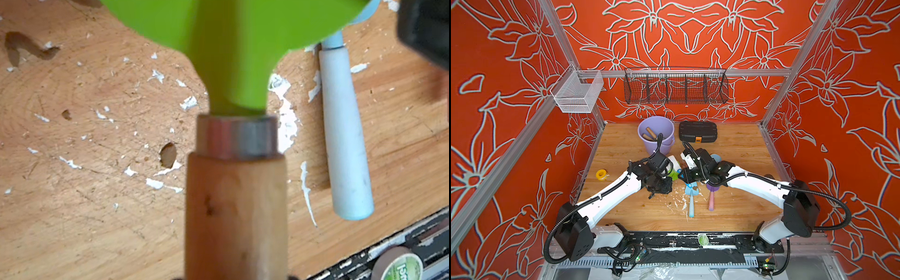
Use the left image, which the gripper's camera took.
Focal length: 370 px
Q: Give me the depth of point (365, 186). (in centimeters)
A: ~23.4 centimeters
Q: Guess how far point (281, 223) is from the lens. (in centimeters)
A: ~7.5 centimeters
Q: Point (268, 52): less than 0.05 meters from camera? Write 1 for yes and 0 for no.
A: 0
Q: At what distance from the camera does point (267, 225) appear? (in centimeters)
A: ~7.2 centimeters
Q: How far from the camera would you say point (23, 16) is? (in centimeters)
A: ~16.8 centimeters
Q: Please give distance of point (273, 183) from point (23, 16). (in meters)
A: ~0.155 meters
